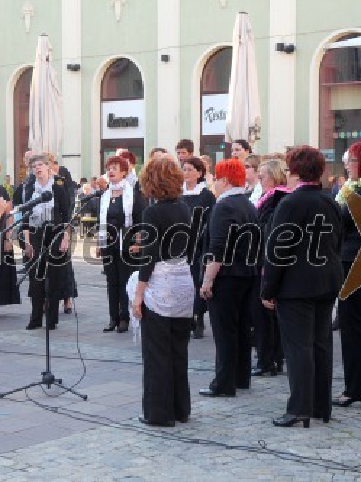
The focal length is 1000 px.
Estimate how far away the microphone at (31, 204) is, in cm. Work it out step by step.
Edge pixels: (11, 213), (52, 193)
Physical size across the view: about 30.3 cm
Apparent size = sqrt((52 - 11)^2 + (213 - 193)^2) = 46 px
Depth = focal length * physical size / apparent size = 1000 * 30.3 / 46 = 658.7 cm
